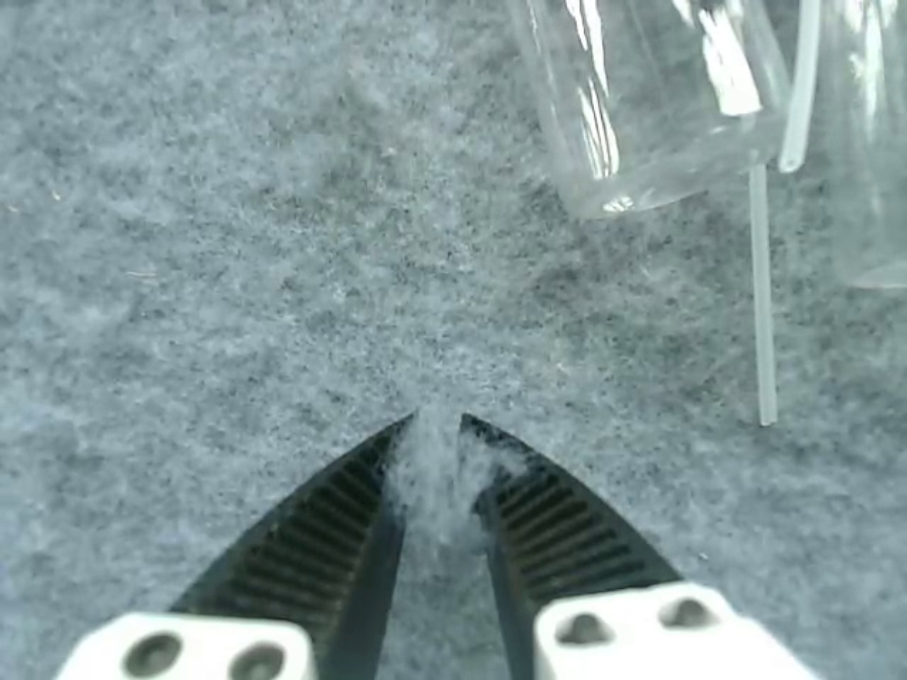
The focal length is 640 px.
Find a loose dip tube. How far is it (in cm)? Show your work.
Location: (761, 284)
Edge pixels: (756, 166), (768, 425)
Apparent span = √((768 − 756)² + (425 − 166)²) = 259 px
Real span ≈ 5.5 cm
Depth = focal length × real span / apparent span = 640 × 5.5 / 259 = 13.6 cm
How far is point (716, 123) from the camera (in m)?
0.138
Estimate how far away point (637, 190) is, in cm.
13.8
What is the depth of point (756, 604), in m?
0.131
